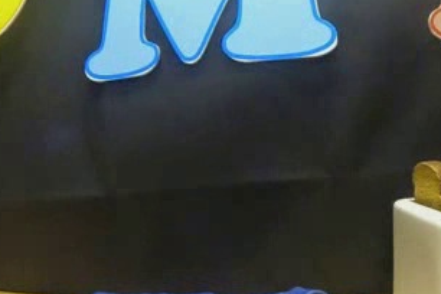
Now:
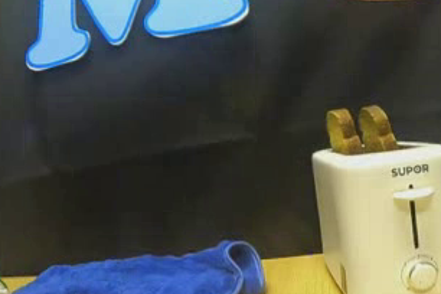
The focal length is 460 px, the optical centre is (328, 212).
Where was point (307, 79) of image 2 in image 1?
[387, 121]
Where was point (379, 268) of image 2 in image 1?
out of view
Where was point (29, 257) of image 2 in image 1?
[71, 280]
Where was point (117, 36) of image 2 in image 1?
[190, 54]
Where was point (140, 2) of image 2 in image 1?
[218, 19]
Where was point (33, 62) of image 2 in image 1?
[94, 72]
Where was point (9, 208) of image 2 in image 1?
[53, 226]
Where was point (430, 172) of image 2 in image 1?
out of view
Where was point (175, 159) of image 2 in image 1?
[243, 192]
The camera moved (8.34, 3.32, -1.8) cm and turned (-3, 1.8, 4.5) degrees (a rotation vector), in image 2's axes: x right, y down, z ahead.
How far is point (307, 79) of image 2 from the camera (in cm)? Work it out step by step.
In image 1: (387, 121)
Lens distortion: too large to triangulate
Depth: about 63.2 cm
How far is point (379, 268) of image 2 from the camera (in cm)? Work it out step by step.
In image 1: out of view, so can't triangulate
Depth: about 42.2 cm
